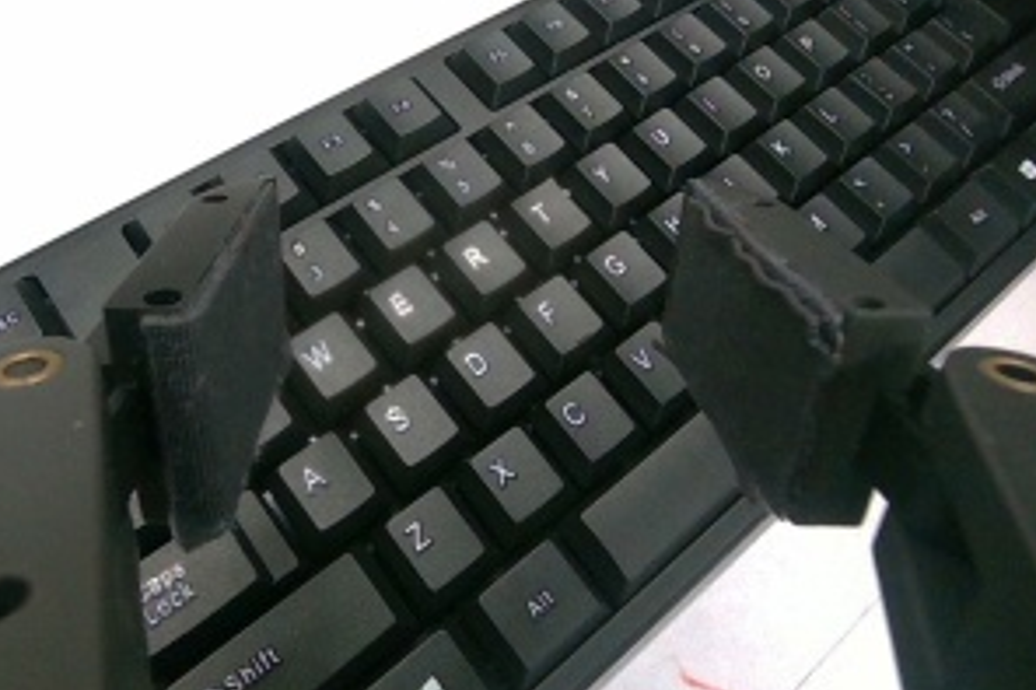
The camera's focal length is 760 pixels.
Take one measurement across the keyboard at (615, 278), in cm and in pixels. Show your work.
Physical size: about 13.2 cm
Edges: (483, 22), (748, 535)
Size in the image = sqrt((748 - 483)^2 + (535 - 22)^2) = 577 px
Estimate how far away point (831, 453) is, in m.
0.079
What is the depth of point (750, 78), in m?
0.187
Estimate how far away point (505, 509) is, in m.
0.135
